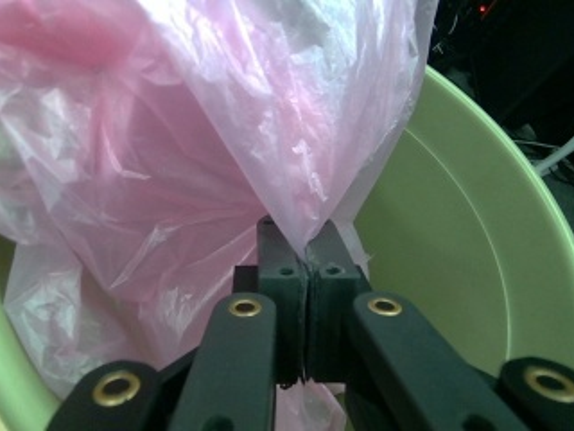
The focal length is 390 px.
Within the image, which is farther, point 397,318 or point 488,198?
point 488,198

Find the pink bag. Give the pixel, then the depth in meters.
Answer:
[178, 171], 0.110 meters

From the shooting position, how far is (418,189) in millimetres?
220

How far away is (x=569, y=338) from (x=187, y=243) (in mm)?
137

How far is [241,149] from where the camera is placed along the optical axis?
0.09 m

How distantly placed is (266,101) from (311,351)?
0.190 ft

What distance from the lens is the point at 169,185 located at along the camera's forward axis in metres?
0.11

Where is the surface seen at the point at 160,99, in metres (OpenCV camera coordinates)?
(-0.033, -0.030, 0.098)

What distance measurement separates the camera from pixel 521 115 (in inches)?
64.86

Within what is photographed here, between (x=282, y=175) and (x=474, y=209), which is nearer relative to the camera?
(x=282, y=175)

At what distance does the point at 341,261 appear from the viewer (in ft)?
0.28

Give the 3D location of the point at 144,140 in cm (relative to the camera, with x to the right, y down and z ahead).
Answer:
(-3.9, -2.0, 10.4)

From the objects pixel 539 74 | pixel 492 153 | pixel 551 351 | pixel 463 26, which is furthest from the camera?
pixel 463 26

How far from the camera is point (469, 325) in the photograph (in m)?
0.18

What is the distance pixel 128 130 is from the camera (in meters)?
0.10

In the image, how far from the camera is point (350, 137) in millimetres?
99

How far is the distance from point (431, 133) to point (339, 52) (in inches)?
4.99

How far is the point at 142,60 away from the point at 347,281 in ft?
0.25

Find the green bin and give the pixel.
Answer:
(508, 234)
